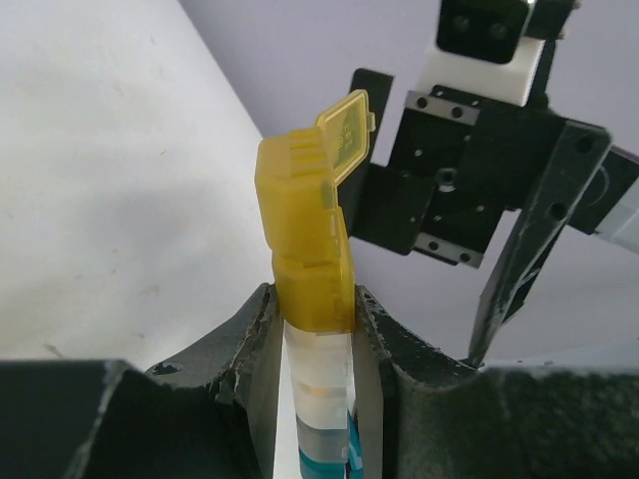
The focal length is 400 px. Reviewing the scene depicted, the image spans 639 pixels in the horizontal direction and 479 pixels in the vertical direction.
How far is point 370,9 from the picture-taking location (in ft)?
1.993

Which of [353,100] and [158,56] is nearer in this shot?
[353,100]

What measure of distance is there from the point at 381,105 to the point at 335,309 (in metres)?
0.133

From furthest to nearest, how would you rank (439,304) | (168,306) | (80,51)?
(439,304), (80,51), (168,306)

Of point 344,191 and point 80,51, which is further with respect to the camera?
point 80,51

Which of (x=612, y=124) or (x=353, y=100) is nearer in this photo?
(x=353, y=100)

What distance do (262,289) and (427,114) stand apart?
15.2cm

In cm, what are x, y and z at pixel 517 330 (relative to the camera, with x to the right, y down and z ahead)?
(33.9, 15.6, 68.1)

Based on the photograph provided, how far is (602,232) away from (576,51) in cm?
40.1

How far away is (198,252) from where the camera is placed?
35.7cm

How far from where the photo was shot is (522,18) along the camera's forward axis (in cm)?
18.5

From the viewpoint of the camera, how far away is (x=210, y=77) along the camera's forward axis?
0.585 m

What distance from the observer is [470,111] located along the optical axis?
21.4 cm

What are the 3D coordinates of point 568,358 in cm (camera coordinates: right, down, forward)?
(39.8, 19.1, 63.3)

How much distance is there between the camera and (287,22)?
63.4cm

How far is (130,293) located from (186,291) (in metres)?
0.054

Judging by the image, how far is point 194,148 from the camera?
0.444 metres

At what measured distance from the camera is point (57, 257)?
238 millimetres

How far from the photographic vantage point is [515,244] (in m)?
0.181

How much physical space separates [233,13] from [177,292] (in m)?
0.527

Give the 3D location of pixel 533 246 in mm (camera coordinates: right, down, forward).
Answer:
(96, 3, 180)

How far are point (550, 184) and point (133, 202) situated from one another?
0.288 metres

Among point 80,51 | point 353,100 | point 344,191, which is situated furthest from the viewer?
point 80,51
